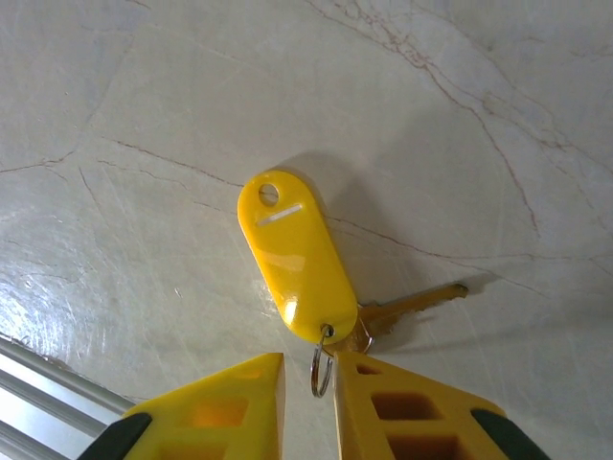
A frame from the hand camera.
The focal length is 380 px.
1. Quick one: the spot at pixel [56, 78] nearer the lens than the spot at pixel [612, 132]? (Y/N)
N
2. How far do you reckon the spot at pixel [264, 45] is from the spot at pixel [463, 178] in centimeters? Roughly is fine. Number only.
6
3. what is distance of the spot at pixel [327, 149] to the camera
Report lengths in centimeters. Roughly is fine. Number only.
9
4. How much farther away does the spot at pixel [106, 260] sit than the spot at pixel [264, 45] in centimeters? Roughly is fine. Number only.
3
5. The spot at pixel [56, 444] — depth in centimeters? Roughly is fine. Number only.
16
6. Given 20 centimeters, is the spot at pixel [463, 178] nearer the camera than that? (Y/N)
Y
